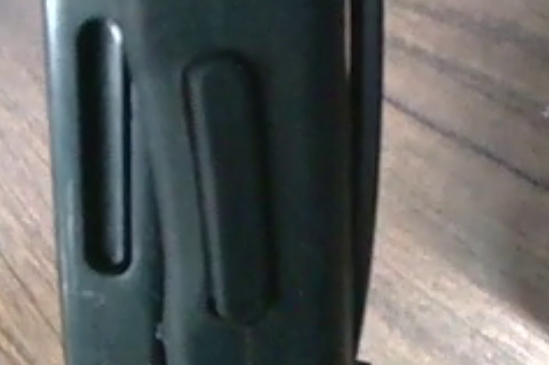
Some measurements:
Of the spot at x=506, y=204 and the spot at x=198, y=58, the spot at x=506, y=204 is lower.
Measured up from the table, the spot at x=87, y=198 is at 0.103 m.
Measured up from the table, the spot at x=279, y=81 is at 0.101 m.
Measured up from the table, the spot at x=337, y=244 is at 0.095 m.
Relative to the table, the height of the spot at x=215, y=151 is 0.103 m.
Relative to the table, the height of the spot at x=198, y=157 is 0.103 m.
